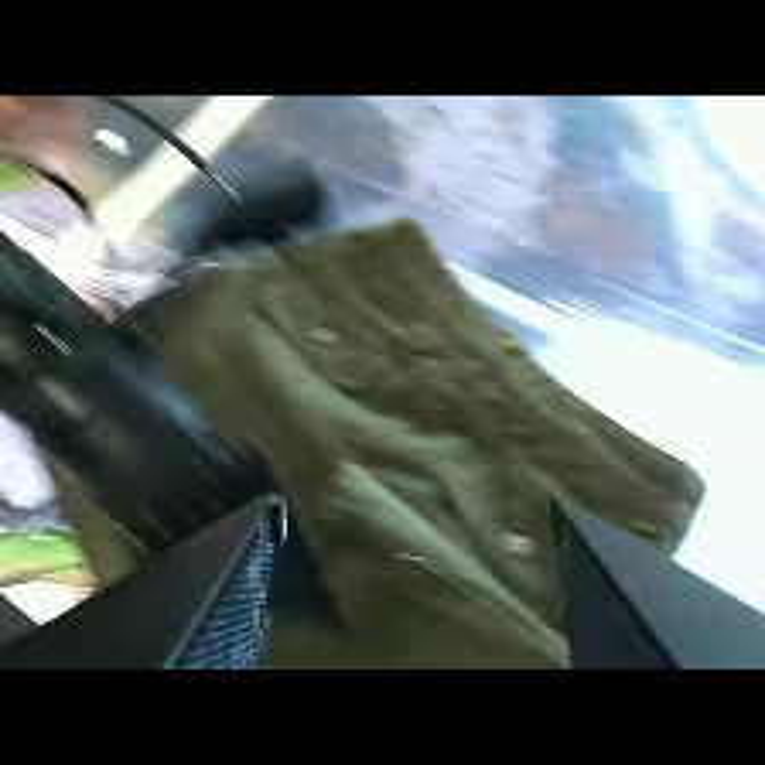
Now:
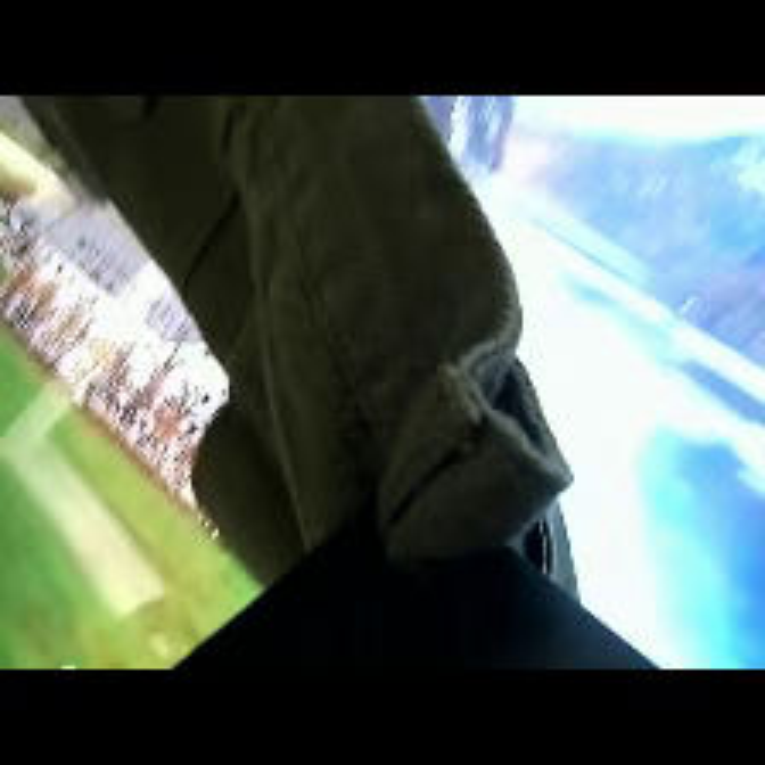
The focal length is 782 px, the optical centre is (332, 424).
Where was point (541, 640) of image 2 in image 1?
on the gripper
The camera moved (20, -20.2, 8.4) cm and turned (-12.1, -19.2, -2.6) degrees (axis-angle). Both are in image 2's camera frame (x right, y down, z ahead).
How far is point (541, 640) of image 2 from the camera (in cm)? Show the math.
Match in image 1: it moves with the camera, so can't triangulate
Depth ≈ 10.4 cm
